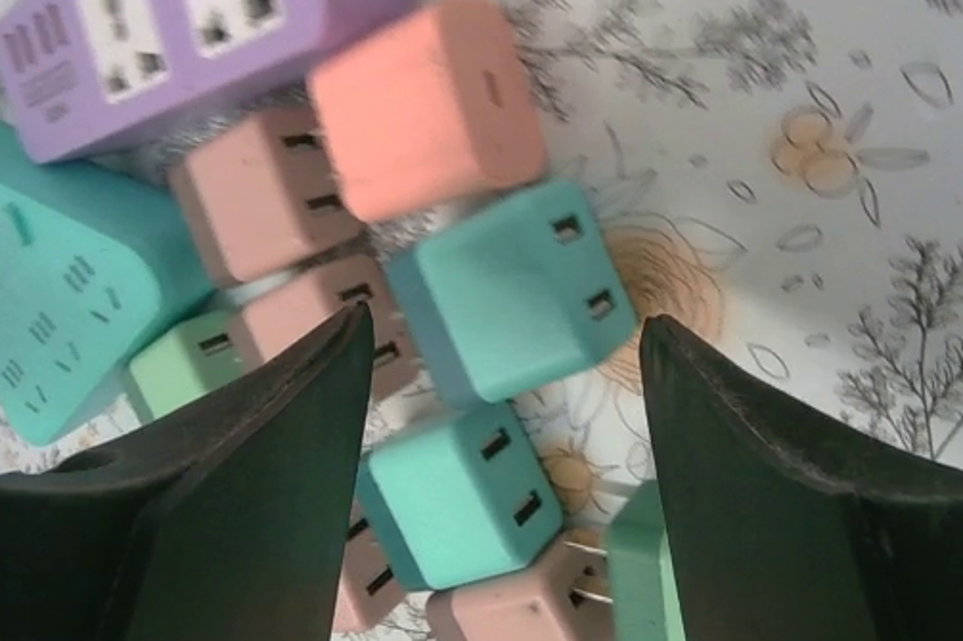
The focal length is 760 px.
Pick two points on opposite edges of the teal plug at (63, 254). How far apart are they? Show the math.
Physical span ~ 10.1 cm
Opposite edges: (2, 122), (118, 370)
Span in pixels = sqrt((118 - 2)**2 + (370 - 122)**2) = 274 px
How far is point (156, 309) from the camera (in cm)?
23.5
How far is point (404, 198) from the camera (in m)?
0.170
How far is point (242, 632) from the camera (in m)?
0.080
